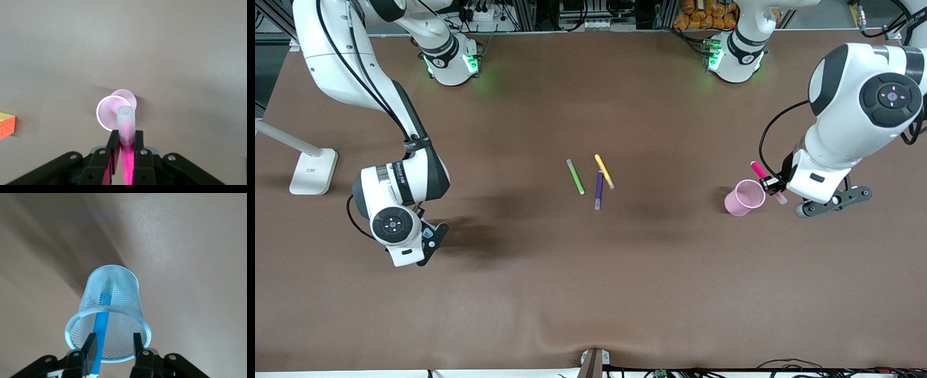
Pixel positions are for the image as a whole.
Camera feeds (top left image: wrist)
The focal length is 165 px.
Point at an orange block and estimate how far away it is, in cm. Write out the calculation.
Pixel: (6, 125)
Opposite edges: (7, 113), (7, 135)
Span in the image = 135 - 113 = 22 px
Actual span: about 6.9 cm
Depth = focal length * actual span / span in the image = 165 * 6.9 / 22 = 51.8 cm
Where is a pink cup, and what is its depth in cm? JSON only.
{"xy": [106, 113], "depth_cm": 44.6}
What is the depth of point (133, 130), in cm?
15.1
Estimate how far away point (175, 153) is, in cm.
11.4
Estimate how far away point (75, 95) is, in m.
0.496
